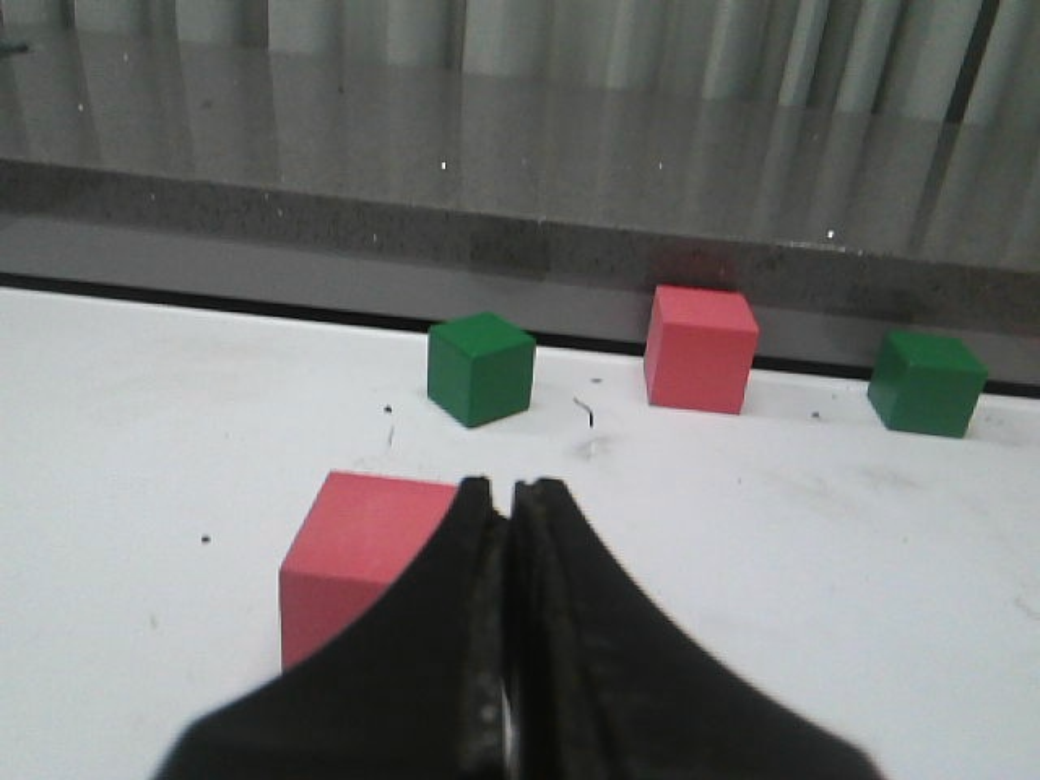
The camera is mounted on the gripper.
[request] Would the red block located at column 702, row 340 make it through a 4.5 centimeters-wide passage?
[A] Yes
[B] No
[reply] [B] No
[request] Set the gripper width for the green cube located at column 478, row 356: how wide is it?
[A] 6 centimeters
[B] 12 centimeters
[reply] [A] 6 centimeters
[request] Estimate how far from the lens the green cube located at column 478, row 356 is.
[A] 76 centimeters
[B] 46 centimeters
[reply] [B] 46 centimeters
